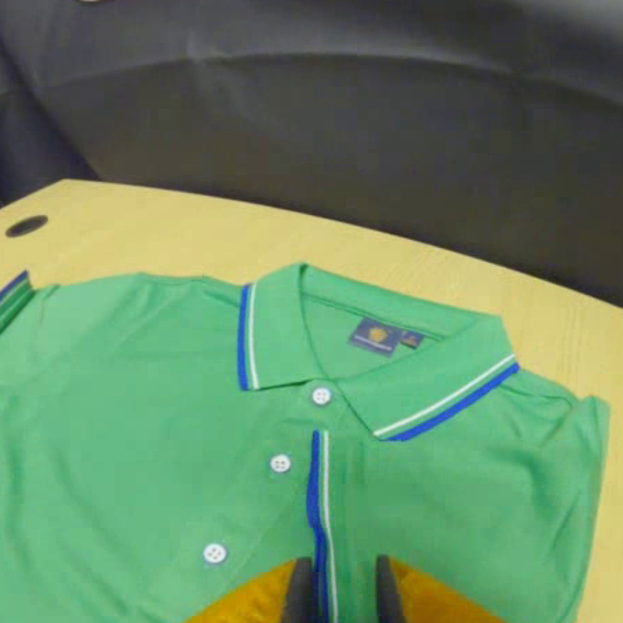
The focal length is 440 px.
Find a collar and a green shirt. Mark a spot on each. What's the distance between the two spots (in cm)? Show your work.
Collar: pixel (429, 381), depth ~ 24.4 cm
Green shirt: pixel (190, 429), depth ~ 21.1 cm
Gap in the image plane ~ 12.7 cm
Depth gap = 24.4 - 21.1 = 3.3 cm
Distance = sqrt(gap in the image plane**2 + depth gap**2) = sqrt(12.7**2 + 3.3**2) = 13.1 cm
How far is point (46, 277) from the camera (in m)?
0.313
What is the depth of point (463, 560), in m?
0.162
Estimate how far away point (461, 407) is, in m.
0.236
